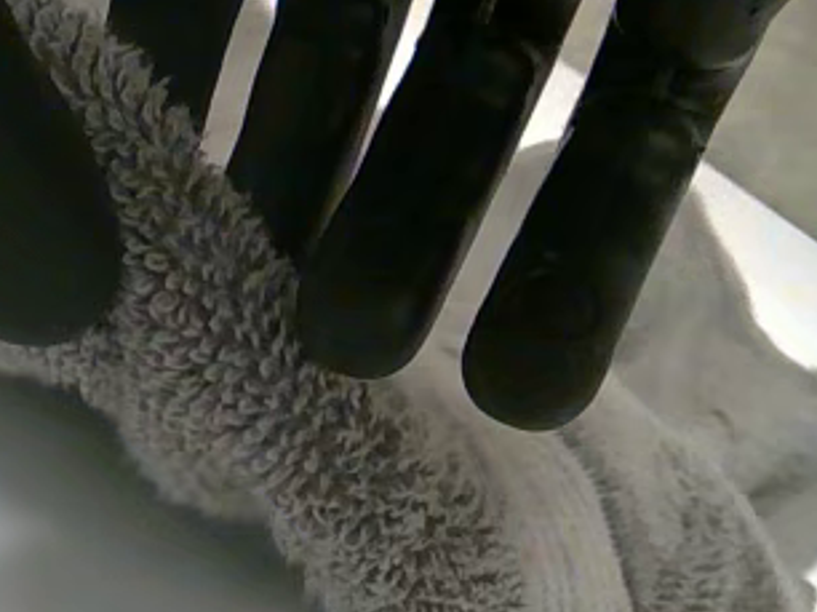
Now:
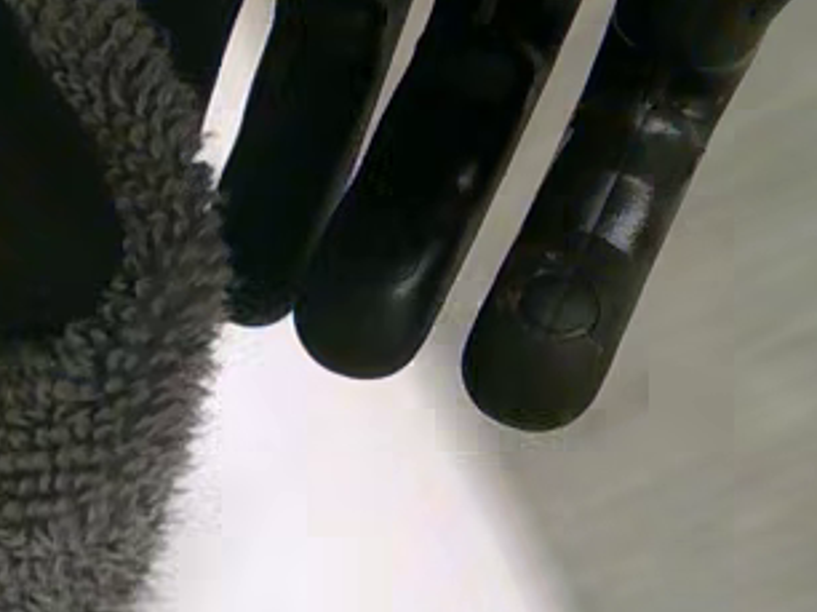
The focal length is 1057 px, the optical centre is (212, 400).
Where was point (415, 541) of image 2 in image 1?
out of view
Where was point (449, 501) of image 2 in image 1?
out of view
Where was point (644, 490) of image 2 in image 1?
out of view
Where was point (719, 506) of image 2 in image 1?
out of view
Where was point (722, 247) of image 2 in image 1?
out of view
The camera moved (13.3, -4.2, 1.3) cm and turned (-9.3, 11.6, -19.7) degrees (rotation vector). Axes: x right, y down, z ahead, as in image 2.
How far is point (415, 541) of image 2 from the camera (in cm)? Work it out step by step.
Match in image 1: out of view, so can't triangulate
Depth by eye ≈ 53.8 cm
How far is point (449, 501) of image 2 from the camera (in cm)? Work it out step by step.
Match in image 1: out of view, so can't triangulate
Depth by eye ≈ 58.5 cm
